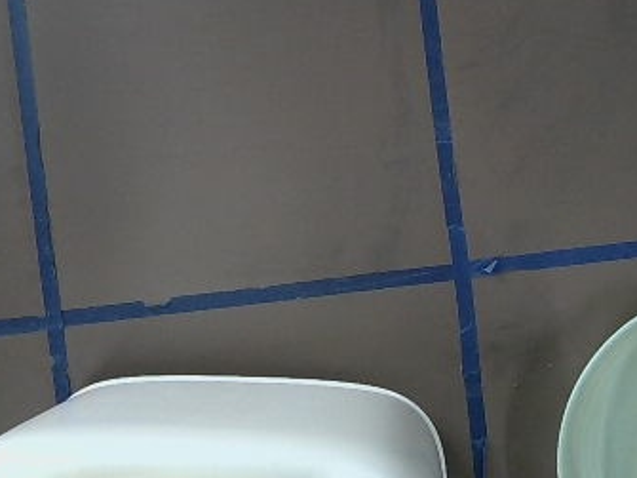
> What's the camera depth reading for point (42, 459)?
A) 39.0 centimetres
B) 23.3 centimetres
A)
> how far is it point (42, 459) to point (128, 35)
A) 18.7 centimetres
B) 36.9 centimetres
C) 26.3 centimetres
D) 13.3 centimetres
C)
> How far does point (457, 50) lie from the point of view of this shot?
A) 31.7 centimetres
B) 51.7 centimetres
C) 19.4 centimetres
B)
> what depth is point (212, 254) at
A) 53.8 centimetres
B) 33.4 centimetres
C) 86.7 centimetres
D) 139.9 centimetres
A)
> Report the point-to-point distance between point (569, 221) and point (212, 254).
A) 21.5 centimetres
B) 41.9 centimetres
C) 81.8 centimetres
A)
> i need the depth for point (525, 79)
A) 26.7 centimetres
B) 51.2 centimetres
B)
